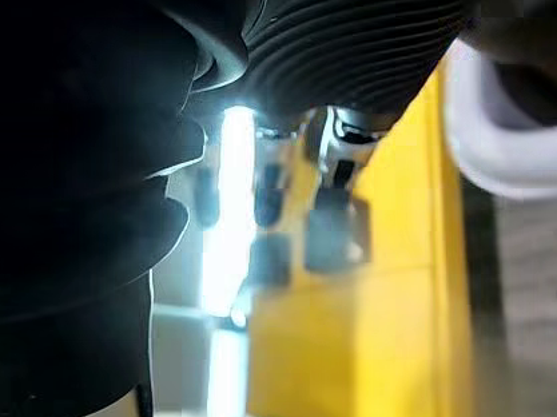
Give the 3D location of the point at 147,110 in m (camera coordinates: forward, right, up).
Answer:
(0.062, -0.020, 0.015)

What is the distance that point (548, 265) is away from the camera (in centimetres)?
54.1

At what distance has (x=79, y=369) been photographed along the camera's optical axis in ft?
0.20

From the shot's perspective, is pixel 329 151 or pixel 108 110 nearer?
pixel 108 110

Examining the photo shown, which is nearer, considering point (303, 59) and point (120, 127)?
point (120, 127)

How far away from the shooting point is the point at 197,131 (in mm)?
73

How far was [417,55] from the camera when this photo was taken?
0.333 feet

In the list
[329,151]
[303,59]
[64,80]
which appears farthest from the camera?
[329,151]

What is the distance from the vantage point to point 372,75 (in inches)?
4.15

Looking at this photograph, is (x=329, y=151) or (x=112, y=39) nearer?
(x=112, y=39)

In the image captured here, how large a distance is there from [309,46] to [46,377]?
0.09 m

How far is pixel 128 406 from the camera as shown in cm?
6.9

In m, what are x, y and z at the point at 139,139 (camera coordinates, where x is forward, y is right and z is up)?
(0.061, -0.021, 0.010)

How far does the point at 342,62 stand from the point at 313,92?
0.036 ft

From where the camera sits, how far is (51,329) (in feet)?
0.18

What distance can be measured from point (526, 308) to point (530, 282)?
32 mm

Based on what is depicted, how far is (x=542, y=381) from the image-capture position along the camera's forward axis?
513mm

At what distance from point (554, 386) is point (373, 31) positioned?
566mm

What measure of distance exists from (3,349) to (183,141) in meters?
0.04

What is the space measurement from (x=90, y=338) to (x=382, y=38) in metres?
0.09

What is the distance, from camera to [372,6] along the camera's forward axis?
0.286 feet

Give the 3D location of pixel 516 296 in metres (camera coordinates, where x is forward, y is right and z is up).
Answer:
(0.558, 0.300, -0.115)

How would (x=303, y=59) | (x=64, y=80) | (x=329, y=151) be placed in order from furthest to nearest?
(x=329, y=151)
(x=303, y=59)
(x=64, y=80)
